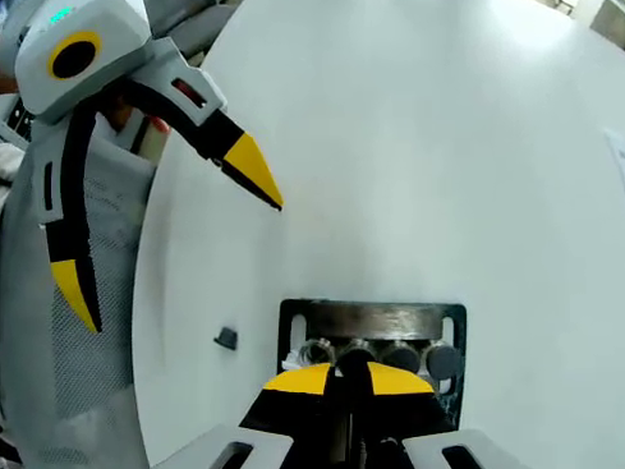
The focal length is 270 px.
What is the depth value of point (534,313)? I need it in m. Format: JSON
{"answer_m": 0.162}
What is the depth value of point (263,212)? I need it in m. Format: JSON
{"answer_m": 0.227}
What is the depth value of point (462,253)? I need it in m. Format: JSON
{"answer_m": 0.189}
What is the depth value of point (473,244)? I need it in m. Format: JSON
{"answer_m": 0.189}
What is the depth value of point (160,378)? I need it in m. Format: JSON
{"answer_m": 0.203}
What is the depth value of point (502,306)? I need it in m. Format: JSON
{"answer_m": 0.171}
